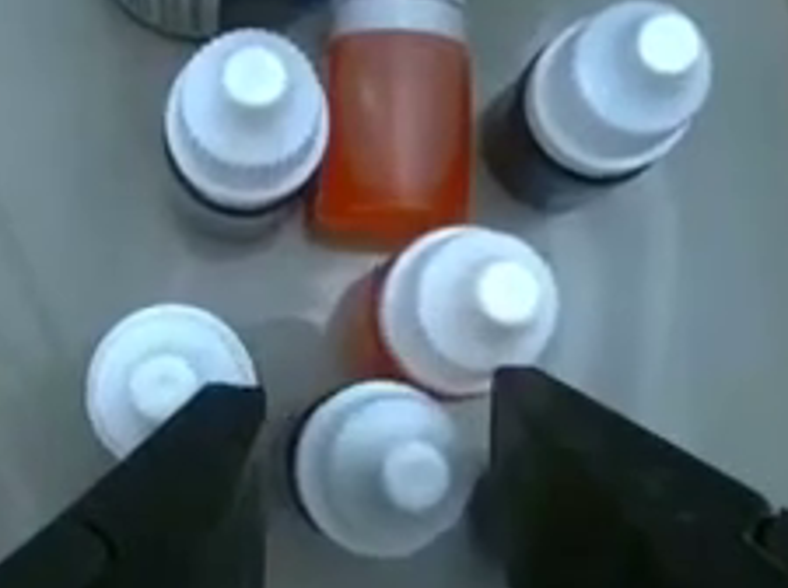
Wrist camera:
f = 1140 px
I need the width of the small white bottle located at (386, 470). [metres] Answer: 0.018m
